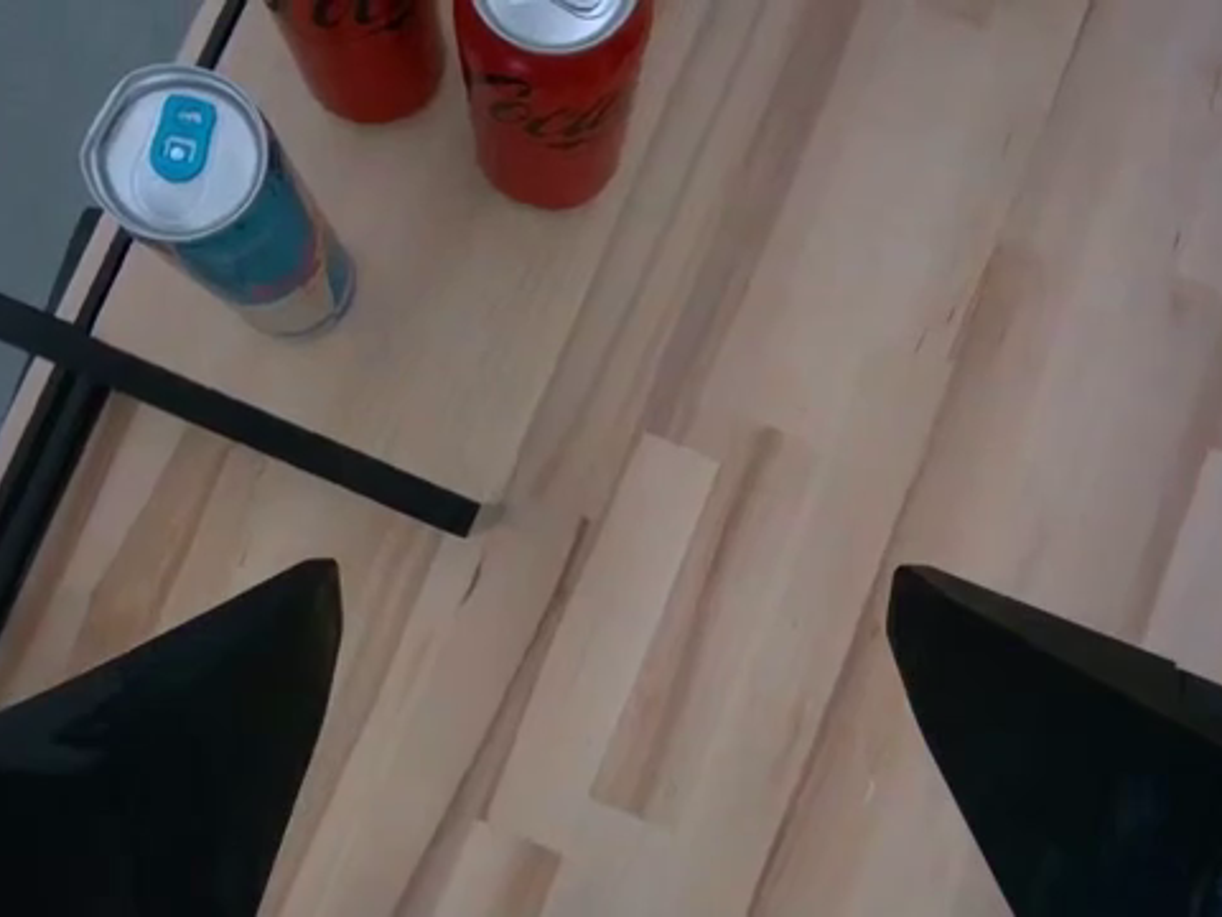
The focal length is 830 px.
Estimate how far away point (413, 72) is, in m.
0.34
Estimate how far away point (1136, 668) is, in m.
0.08
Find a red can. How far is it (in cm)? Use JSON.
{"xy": [548, 49], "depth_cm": 24.9}
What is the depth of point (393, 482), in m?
0.23
